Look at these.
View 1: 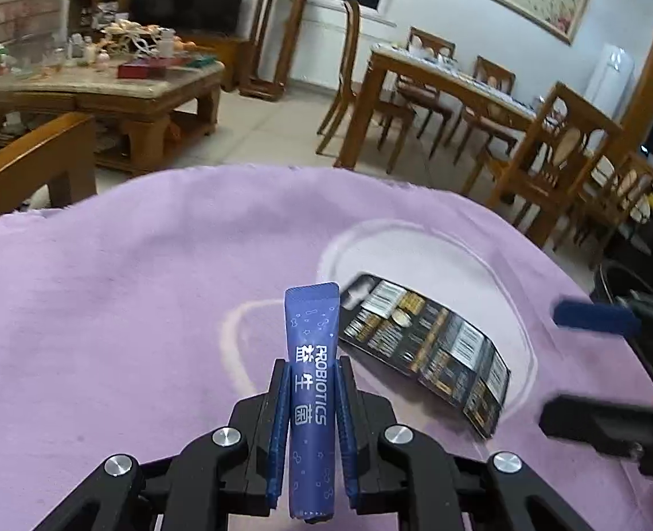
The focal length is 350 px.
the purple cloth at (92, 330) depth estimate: 0.5 ft.
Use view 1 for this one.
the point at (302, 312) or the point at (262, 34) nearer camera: The point at (302, 312).
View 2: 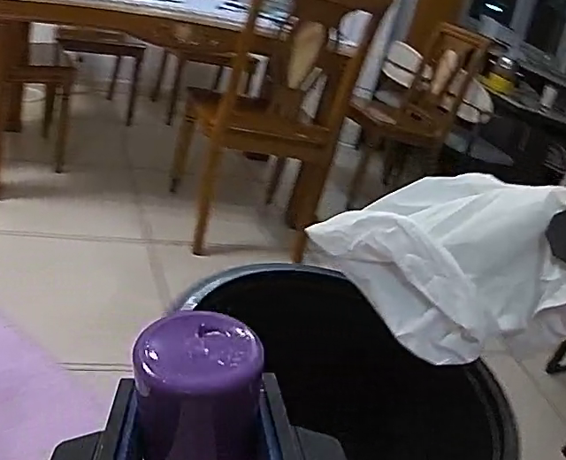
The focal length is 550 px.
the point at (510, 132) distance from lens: 9.7 ft.
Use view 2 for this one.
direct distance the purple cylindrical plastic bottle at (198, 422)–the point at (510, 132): 10.6 ft.
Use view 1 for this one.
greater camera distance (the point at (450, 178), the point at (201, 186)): The point at (450, 178).
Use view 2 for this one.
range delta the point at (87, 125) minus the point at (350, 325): 7.2 ft.
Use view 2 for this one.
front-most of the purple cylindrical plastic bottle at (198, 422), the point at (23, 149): The purple cylindrical plastic bottle at (198, 422).
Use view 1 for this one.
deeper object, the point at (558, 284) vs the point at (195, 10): The point at (195, 10).
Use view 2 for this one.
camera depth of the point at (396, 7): 11.6 ft.
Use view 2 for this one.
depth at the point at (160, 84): 10.7 ft.
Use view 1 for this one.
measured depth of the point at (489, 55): 8.8 ft.
